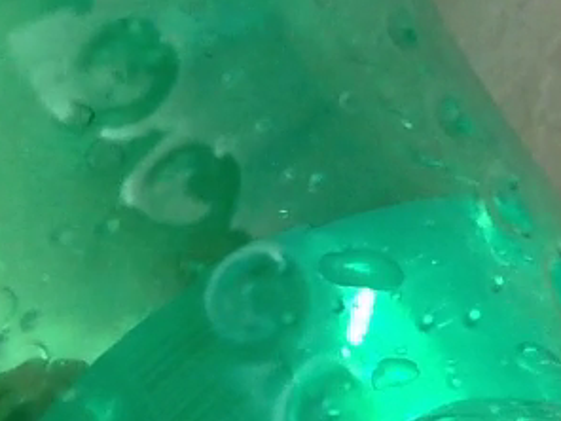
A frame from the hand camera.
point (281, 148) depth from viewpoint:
3.0 inches
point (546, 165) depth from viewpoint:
3.3 inches
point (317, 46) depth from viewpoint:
3.0 inches
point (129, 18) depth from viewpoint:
3.1 inches
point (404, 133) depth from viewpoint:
3.1 inches
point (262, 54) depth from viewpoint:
3.0 inches
